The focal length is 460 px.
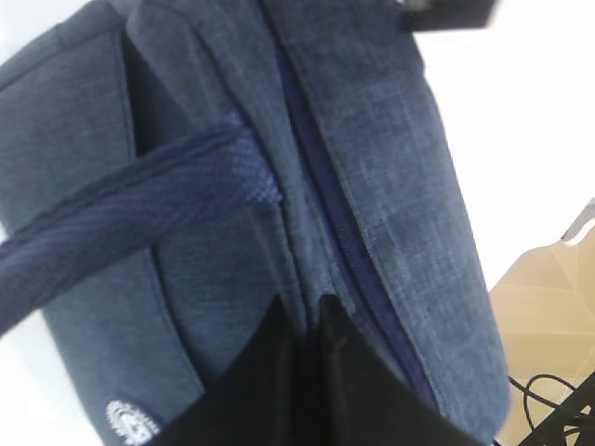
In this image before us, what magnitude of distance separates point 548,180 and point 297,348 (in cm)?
45.4

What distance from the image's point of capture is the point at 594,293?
1406 millimetres

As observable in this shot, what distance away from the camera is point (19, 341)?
0.914ft

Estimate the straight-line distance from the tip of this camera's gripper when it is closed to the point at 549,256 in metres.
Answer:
1.440

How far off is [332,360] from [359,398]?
12 millimetres

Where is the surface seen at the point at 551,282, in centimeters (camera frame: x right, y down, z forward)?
(74.2, 21.9, 134.8)

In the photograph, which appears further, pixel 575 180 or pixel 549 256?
pixel 549 256

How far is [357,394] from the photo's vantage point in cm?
7.5

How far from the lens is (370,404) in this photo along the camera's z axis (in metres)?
0.072

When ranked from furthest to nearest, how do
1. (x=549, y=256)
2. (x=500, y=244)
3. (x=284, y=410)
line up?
(x=549, y=256)
(x=500, y=244)
(x=284, y=410)

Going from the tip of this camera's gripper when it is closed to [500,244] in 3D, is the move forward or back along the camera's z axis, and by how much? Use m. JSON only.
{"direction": "forward", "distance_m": 0.325}

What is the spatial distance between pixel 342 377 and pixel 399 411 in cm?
1.2

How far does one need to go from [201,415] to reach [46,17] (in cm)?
30.7

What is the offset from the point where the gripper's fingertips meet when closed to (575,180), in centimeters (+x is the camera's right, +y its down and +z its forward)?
(29.0, -6.4, 36.5)

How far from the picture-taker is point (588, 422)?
0.483 metres

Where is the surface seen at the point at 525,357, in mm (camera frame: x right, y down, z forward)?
(641, 420, 1297)

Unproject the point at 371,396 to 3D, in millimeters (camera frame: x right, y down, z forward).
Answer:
(12, 30, 74)

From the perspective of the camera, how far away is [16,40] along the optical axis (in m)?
0.284

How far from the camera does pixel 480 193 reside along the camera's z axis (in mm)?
431

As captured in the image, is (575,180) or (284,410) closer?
(284,410)

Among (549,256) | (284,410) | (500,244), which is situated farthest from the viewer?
(549,256)

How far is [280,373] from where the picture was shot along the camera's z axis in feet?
0.267

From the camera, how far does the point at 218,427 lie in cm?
6.5

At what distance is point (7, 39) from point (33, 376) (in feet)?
0.680
